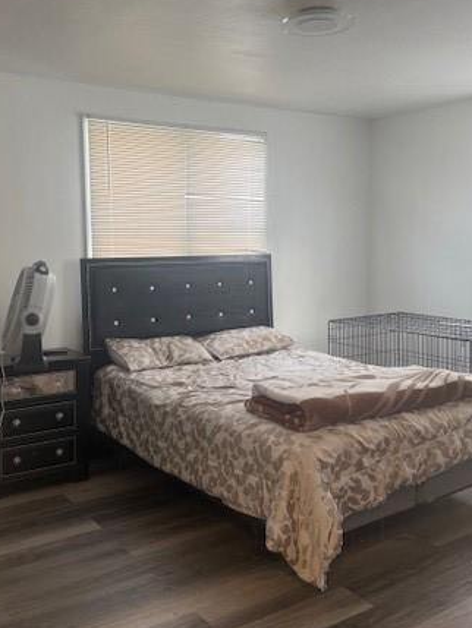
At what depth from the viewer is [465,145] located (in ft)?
16.0

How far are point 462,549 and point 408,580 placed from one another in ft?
1.36

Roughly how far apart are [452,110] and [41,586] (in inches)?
165

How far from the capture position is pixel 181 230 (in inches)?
185

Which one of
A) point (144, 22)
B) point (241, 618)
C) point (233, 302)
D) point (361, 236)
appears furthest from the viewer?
point (361, 236)

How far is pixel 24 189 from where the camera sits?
401 centimetres

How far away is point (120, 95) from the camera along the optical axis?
4335 mm

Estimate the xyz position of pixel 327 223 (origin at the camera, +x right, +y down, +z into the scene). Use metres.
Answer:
(0.76, -0.76, 5.48)

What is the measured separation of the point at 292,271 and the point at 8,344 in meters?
2.40

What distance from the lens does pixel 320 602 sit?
2.61 m

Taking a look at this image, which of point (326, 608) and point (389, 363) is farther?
point (389, 363)

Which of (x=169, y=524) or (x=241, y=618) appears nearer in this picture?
(x=241, y=618)

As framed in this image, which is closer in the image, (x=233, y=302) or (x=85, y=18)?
(x=85, y=18)

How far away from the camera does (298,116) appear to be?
5213mm

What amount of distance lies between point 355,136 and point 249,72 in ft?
6.29

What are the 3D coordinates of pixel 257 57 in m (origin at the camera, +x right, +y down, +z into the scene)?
(0.12, -1.41, 3.58)

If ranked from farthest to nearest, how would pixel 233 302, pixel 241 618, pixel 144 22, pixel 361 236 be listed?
pixel 361 236 > pixel 233 302 > pixel 144 22 > pixel 241 618

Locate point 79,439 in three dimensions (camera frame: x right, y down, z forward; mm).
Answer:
(-914, 734, 3894)

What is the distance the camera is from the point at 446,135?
5012mm

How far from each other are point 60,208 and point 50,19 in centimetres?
145

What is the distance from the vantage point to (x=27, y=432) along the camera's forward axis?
12.2 ft

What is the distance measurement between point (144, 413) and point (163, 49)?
1940mm

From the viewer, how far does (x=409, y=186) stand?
5352mm
